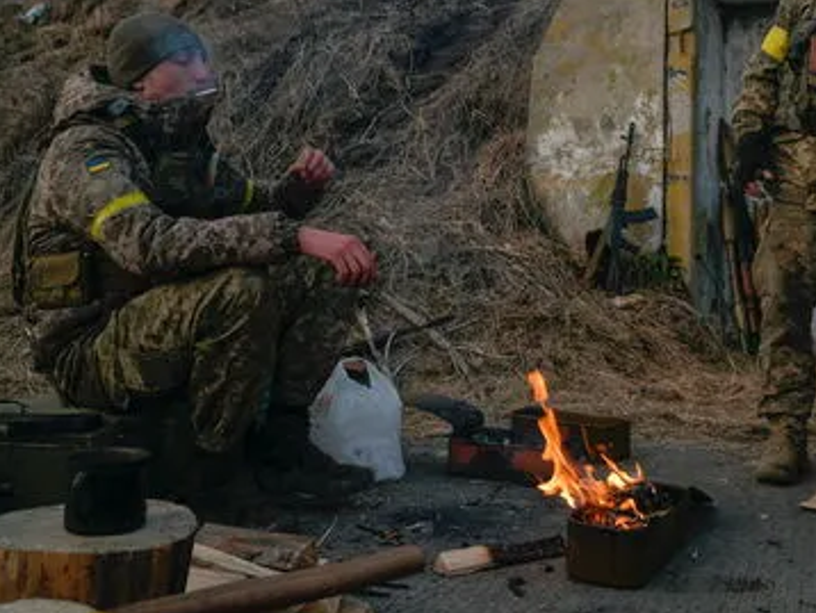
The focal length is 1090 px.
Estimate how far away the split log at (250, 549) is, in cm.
315.2
